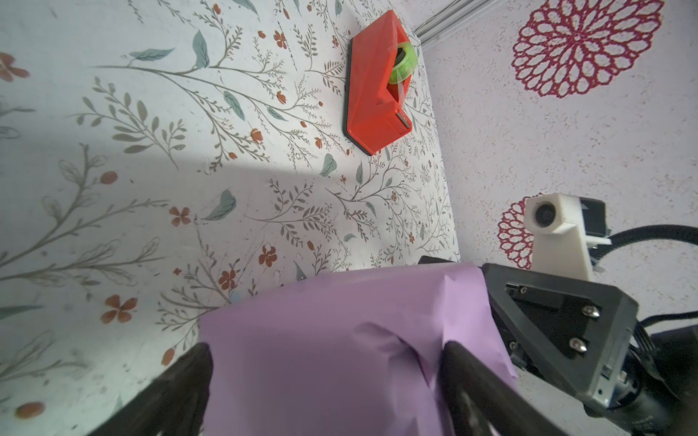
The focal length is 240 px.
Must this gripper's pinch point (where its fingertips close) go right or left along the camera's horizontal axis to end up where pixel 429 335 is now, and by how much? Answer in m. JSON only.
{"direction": "right", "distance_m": 0.033}

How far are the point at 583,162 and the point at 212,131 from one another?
26.60 inches

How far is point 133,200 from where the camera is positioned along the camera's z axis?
0.444 ft

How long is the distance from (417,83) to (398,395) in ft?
2.023

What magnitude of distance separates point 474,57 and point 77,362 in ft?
2.670

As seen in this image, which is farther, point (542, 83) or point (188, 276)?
point (542, 83)

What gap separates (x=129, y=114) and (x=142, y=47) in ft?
0.144

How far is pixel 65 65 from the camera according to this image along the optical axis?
123 millimetres

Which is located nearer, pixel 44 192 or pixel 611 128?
pixel 44 192

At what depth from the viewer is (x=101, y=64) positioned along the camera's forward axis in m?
0.134

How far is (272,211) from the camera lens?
0.652 feet

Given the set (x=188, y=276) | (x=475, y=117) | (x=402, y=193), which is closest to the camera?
(x=188, y=276)

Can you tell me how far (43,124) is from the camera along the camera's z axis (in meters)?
0.115

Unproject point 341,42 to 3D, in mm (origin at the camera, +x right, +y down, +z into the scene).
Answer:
(13, -214, 323)

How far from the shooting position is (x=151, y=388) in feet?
0.233

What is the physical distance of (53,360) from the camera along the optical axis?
0.106 meters

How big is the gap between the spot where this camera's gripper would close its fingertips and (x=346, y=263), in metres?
0.160

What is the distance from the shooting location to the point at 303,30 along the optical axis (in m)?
0.267

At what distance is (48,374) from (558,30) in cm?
82.8

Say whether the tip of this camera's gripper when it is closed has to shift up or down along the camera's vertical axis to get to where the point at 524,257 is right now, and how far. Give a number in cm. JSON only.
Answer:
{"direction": "down", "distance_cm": 3.7}

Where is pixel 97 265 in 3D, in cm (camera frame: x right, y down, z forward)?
(-11.6, 2.3, 12.1)

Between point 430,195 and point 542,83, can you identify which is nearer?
point 430,195

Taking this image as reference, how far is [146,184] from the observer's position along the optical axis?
5.53 inches

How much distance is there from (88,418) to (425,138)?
555 mm

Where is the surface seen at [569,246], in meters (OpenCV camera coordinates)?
(0.163, 0.020, 0.168)

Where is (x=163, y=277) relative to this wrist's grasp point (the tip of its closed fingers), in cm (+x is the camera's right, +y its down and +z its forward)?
(-9.6, -1.8, 4.4)

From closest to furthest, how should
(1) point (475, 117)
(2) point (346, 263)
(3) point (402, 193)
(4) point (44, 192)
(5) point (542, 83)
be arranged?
1. (4) point (44, 192)
2. (2) point (346, 263)
3. (3) point (402, 193)
4. (5) point (542, 83)
5. (1) point (475, 117)
